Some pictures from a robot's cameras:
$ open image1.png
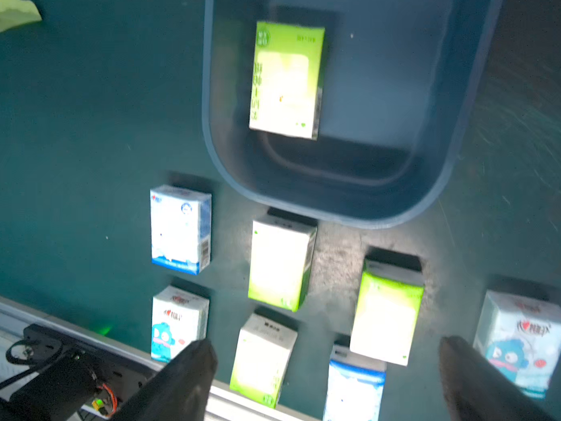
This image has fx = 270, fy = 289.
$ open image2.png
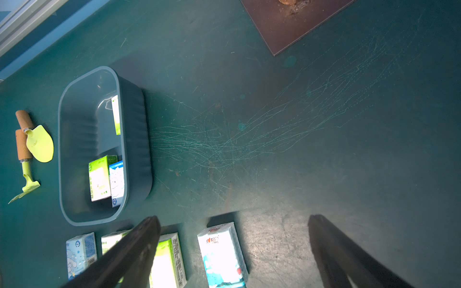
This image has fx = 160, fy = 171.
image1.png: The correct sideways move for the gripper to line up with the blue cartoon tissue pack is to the right.
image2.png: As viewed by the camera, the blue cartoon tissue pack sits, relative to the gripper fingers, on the left.
